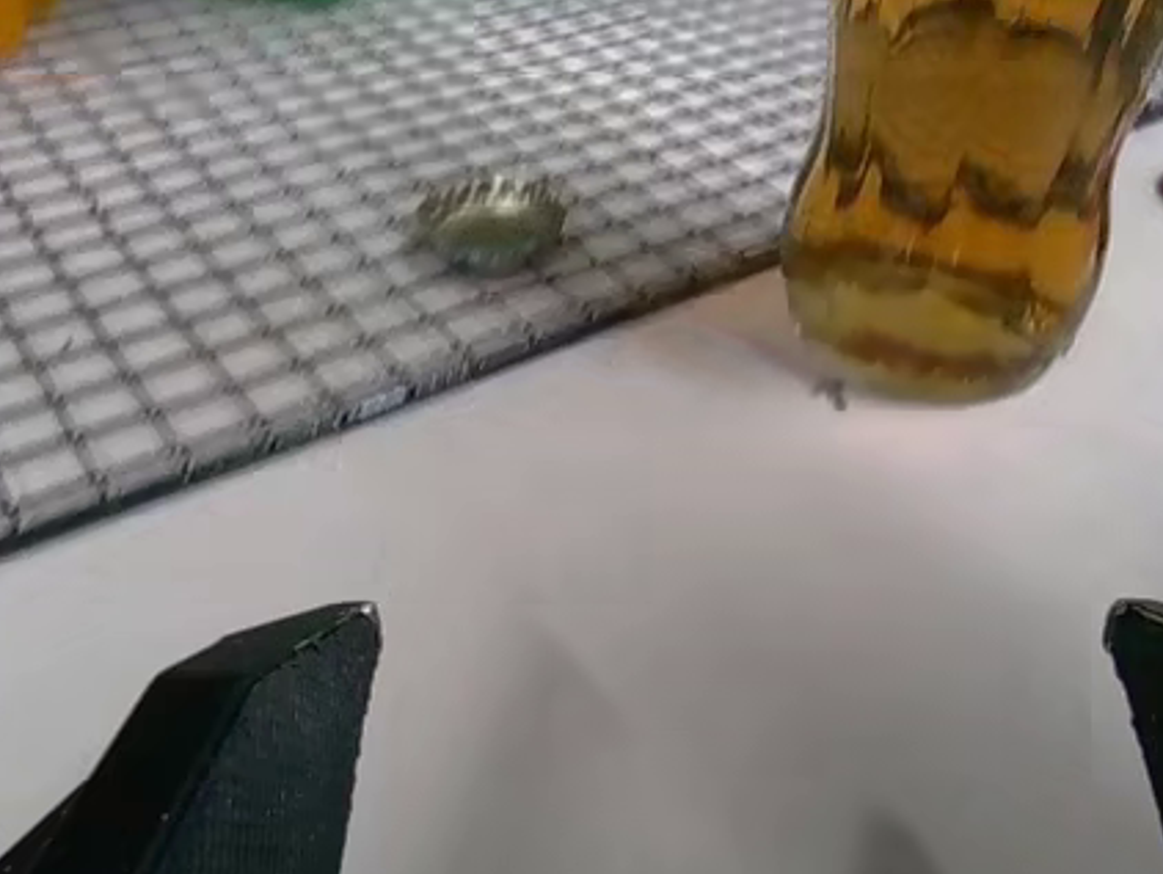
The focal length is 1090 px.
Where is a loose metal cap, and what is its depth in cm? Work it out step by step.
Position in the image: (491, 221)
Opposite edges: (414, 226), (563, 226)
Size in pixels = 563 - 414 = 149 px
Real size ≈ 2.8 cm
Depth = focal length * real size / size in pixels = 1090 * 2.8 / 149 = 20.5 cm
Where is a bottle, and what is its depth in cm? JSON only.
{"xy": [1001, 130], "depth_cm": 16.0}
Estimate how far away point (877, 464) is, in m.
0.166
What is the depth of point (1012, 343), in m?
0.180
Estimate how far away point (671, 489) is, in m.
0.160
